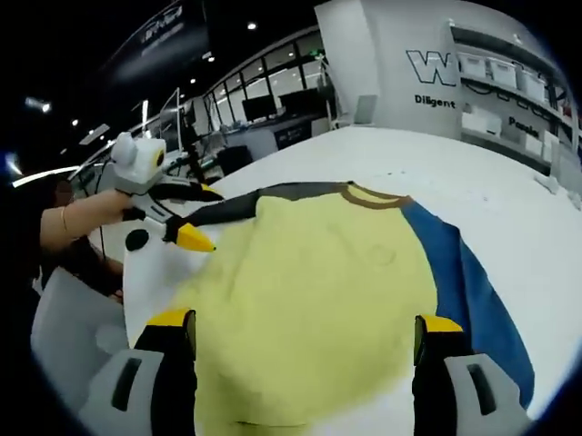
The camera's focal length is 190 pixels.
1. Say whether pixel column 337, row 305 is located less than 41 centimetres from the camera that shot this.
Yes
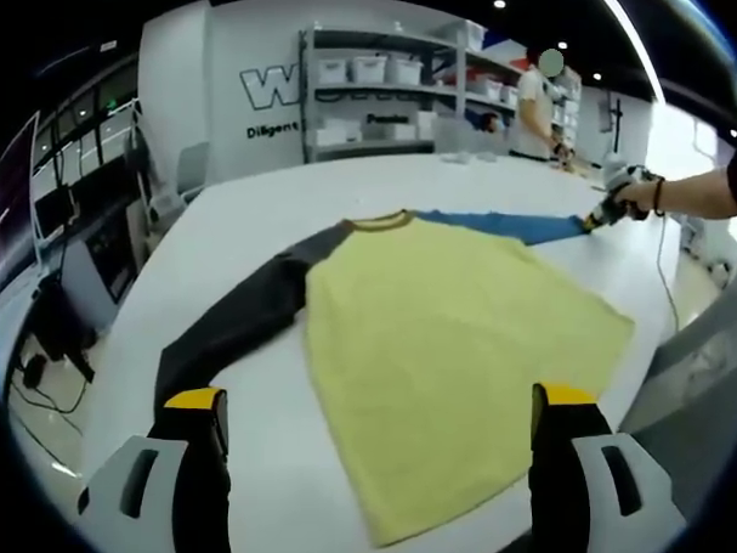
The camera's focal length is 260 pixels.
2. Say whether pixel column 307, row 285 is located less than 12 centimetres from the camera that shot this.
No
